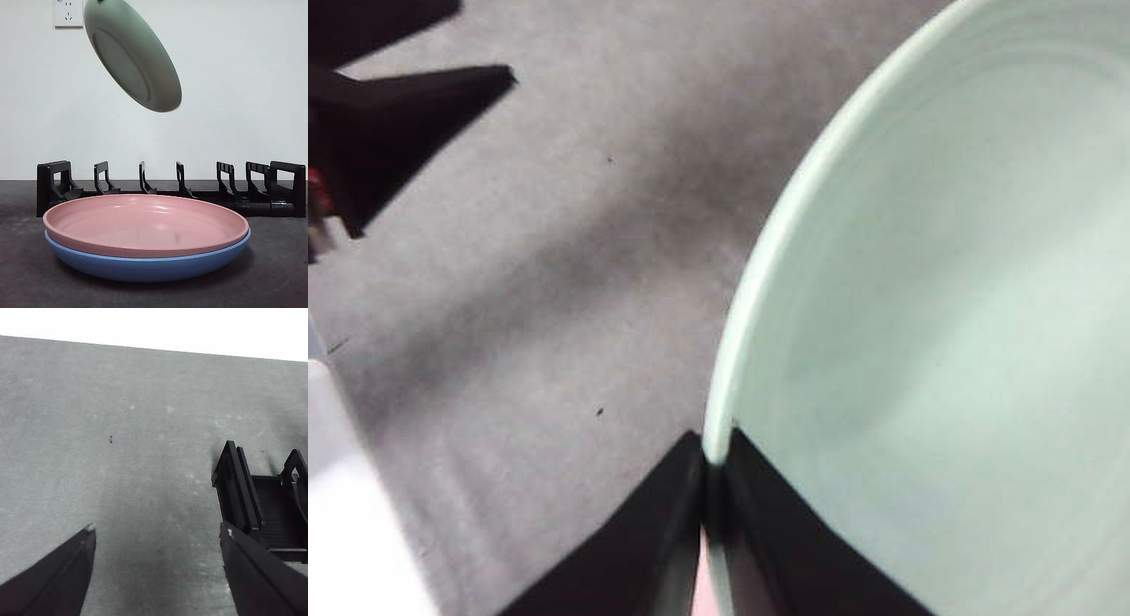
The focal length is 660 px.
I need to know which of the white box at (321, 529) and pixel (909, 570) is farther from the camera. Answer: the white box at (321, 529)
Pixel (586, 193) closer than pixel (858, 489)? Answer: no
Looking at this photo, what's the depth of pixel (598, 488)? Spell it out. Answer: sixteen inches
